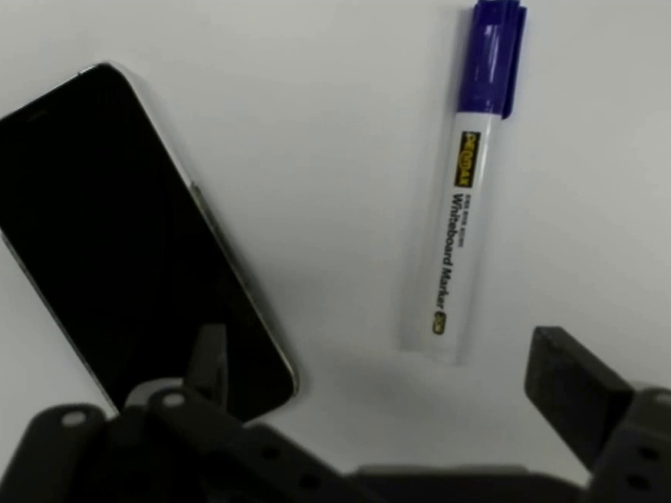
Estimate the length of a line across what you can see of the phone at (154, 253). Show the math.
Physical size ≈ 7.4 cm
Opposite edges: (52, 315), (212, 218)
Apparent size = √((212 - 52)² + (315 - 218)²) = 187 px
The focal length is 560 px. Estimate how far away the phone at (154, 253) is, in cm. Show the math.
Distance from the camera = focal length × physical size / apparent size = 560 × 7.4 / 187 = 22.2 cm
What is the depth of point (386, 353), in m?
0.229
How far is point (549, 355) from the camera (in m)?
0.148
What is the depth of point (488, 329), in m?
0.226
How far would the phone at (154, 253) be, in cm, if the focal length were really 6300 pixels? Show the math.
Distance from the camera = focal length × physical size / apparent size = 6300 × 7.4 / 187 = 249.3 cm
